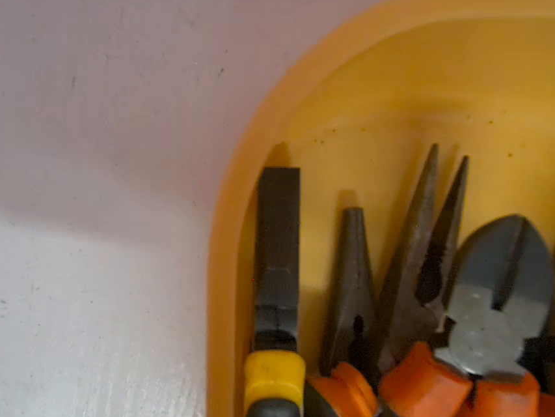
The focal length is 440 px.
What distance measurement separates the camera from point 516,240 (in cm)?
11.9

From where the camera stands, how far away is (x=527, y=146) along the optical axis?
161 millimetres

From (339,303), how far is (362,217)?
28mm

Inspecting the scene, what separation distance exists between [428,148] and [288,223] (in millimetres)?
57

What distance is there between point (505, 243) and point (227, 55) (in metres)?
0.09

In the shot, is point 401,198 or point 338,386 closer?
point 338,386

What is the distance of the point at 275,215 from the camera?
130 mm

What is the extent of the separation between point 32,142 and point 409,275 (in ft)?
0.41

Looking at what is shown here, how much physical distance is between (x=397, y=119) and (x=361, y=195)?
0.03m

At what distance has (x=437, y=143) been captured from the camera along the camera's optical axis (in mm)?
154

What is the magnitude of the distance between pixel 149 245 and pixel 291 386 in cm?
6.3

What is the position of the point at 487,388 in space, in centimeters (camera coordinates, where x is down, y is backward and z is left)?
(4.7, -12.2, -5.7)

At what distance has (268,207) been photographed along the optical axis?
13.0 centimetres

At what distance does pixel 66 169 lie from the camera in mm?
135

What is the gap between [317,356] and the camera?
155 mm

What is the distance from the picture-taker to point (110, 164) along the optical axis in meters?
0.14

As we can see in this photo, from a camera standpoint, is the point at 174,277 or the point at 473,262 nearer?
the point at 473,262

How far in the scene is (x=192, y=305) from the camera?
0.487 feet

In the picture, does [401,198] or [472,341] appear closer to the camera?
[472,341]

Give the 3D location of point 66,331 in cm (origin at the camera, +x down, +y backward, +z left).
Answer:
(4.0, -14.0, 7.3)

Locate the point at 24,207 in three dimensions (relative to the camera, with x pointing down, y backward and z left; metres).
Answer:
(0.000, -0.134, 0.082)
